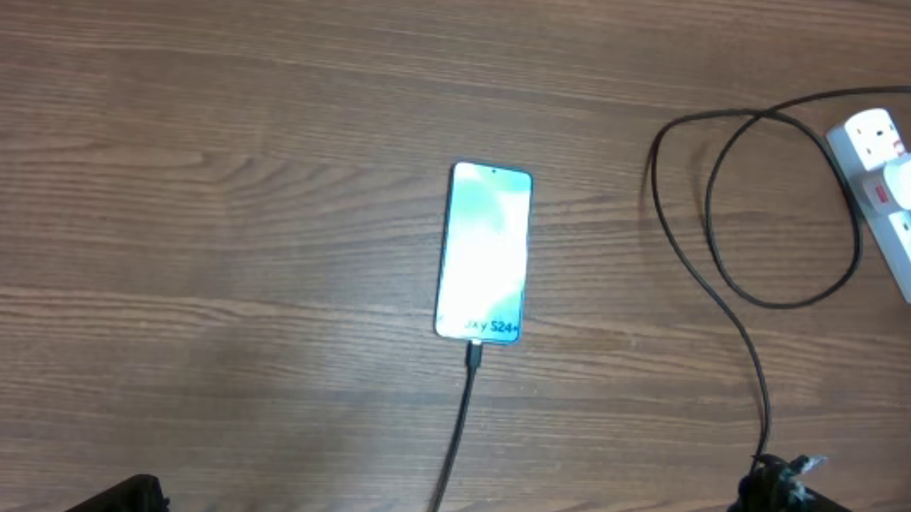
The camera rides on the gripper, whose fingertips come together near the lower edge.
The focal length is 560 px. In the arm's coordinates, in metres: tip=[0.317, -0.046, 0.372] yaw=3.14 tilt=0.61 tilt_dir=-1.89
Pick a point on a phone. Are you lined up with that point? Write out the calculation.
Phone: pixel (483, 265)
Spot straight below the gripper: (337, 402)
Gap right in the picture ≈ 0.122 m
Gap up in the picture ≈ 0.118 m
Picture right, in the arm's axes = (cos(yaw), sin(yaw)) = (cos(3.14), sin(3.14)) = (-1.000, 0.002)
Picture up, in the arm's axes = (-sin(yaw), cos(yaw)) = (-0.002, -1.000)
Move = gap right × picture right + gap up × picture up = 0.122 × (-1.000, 0.002) + 0.118 × (-0.002, -1.000) = (-0.122, -0.118) m
Goal = tip + move = (0.317, -0.046) + (-0.122, -0.118) = (0.195, -0.164) m
Length of the move = √((-0.122)² + (-0.118)²) = 0.170 m
Lined up (within 0.02 m)? 0.170 ≥ 0.02, so no
